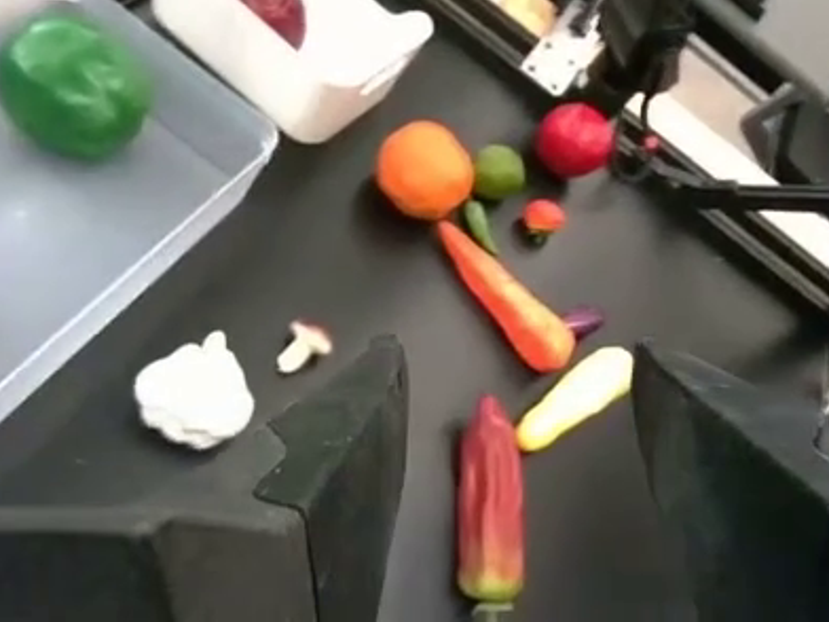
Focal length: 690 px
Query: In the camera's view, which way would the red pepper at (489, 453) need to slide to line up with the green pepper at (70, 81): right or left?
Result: Left
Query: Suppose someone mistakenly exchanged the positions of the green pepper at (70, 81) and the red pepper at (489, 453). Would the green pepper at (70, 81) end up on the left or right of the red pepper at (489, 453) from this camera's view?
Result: Right
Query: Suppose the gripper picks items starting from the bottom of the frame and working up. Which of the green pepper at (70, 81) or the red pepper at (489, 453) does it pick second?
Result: The green pepper
